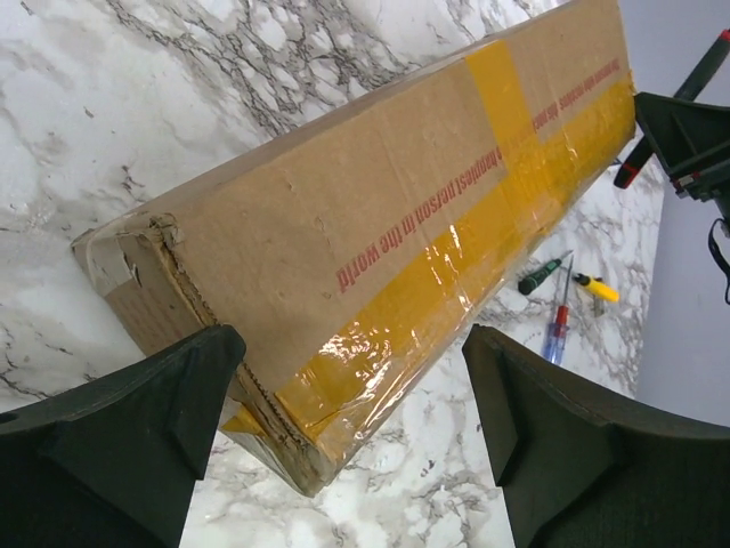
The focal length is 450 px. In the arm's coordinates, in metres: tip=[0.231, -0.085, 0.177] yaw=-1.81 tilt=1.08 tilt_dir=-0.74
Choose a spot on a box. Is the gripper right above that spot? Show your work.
Box: pixel (348, 242)
Spot straight below the gripper: (300, 329)
Error right in the image ≈ 0.023 m
Error up in the image ≈ 0.035 m
Image right, in the arm's axes = (cos(yaw), sin(yaw)) = (cos(-1.81), sin(-1.81)) = (-0.237, -0.972)
Image up, in the arm's axes = (-sin(yaw), cos(yaw)) = (0.972, -0.237)
Move = error right × image right + error up × image up = 0.023 × (-0.237, -0.972) + 0.035 × (0.972, -0.237) = (0.029, -0.031) m
Goal = tip + move = (0.231, -0.085) + (0.029, -0.031) = (0.260, -0.116) m
Length of the move = √(0.029² + (-0.031)²) = 0.042 m
Lined up (within 0.02 m)? 0.042 ≥ 0.02, so no
